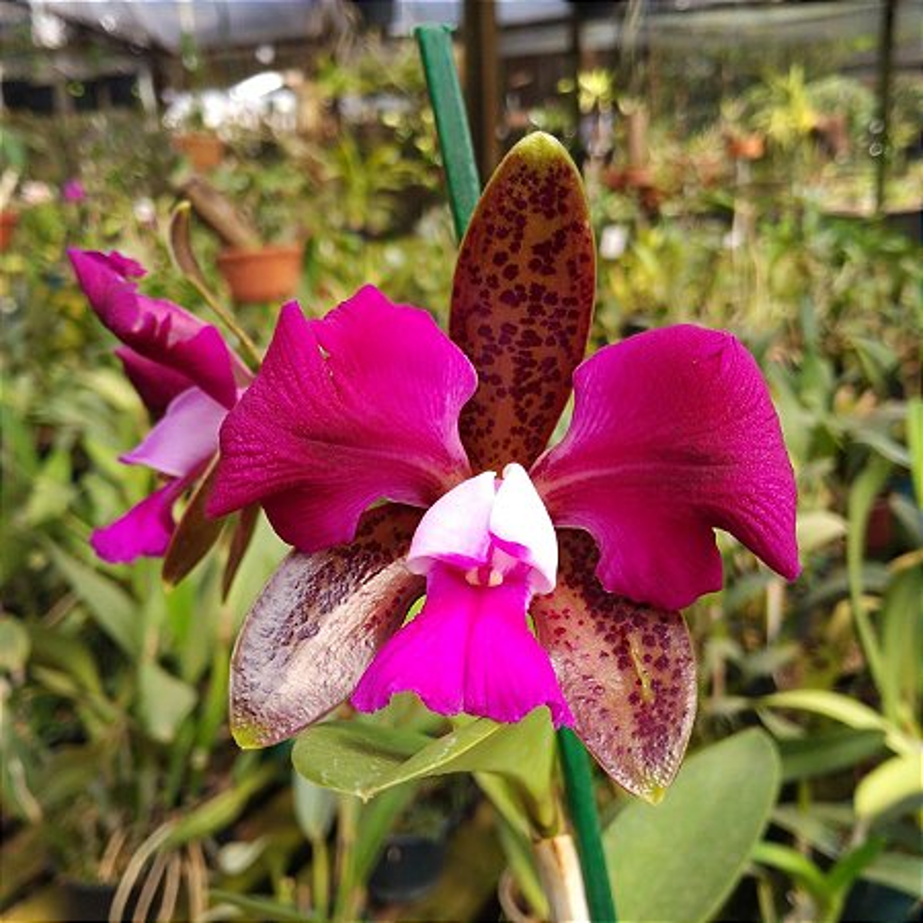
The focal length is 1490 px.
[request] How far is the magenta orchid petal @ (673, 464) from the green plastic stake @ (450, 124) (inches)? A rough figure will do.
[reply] 4
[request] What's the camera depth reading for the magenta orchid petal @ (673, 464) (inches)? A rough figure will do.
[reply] 13
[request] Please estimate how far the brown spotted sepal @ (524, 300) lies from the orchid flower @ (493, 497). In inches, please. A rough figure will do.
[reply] 2
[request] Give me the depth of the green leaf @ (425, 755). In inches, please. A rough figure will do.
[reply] 13
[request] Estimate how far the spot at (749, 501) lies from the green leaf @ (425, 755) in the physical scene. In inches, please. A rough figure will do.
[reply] 3
